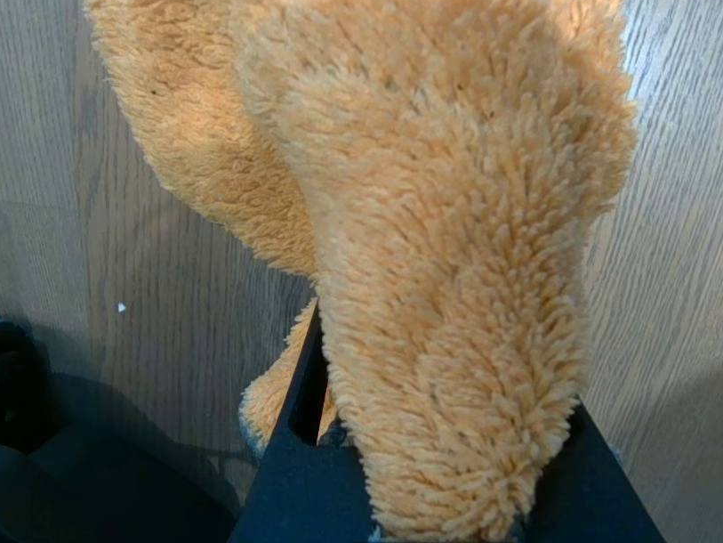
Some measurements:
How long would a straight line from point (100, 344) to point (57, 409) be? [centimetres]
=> around 9.0 centimetres
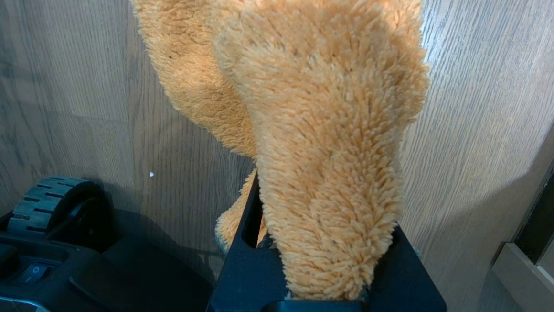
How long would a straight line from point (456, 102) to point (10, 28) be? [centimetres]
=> around 63.0 centimetres
